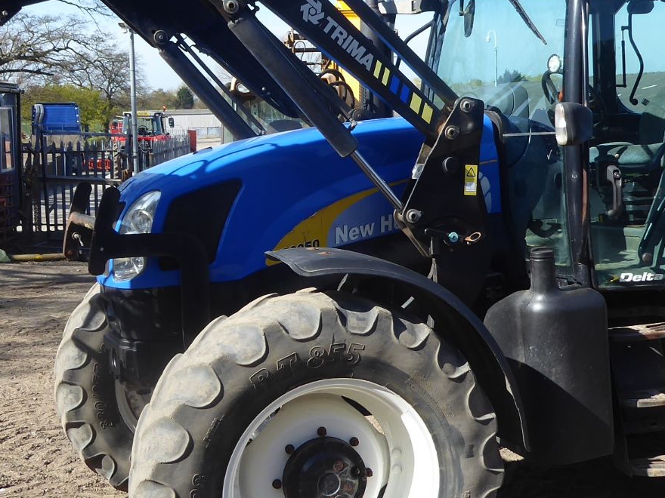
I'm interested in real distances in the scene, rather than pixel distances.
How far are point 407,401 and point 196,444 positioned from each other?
2.43 feet

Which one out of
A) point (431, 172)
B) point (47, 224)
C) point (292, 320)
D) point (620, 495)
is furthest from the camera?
point (47, 224)

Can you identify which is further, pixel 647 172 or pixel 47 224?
pixel 47 224

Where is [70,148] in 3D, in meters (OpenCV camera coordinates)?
(-4.52, -1.75, 17.86)

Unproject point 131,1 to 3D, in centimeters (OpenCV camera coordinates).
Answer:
(-82, -101, 421)

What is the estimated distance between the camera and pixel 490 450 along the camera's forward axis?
3581mm

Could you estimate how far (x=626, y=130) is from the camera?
4.40 m

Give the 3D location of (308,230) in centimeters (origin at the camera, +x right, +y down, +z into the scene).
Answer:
(-9, -7, 408)

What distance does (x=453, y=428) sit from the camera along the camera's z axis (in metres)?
3.56

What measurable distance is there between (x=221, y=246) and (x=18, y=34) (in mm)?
32291

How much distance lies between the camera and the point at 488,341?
12.1 feet

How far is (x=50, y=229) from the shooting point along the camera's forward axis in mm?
17388

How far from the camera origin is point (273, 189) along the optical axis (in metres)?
4.05

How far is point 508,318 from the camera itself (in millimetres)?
3948

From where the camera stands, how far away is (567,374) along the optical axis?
150 inches

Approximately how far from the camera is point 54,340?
9.00 metres

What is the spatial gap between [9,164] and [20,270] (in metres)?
4.73

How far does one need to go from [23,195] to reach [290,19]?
1428 centimetres

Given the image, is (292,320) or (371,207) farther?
(371,207)

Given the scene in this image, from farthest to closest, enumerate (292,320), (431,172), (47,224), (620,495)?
1. (47,224)
2. (620,495)
3. (431,172)
4. (292,320)

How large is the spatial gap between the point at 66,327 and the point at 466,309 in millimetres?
2118

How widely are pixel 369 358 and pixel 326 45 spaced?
117cm
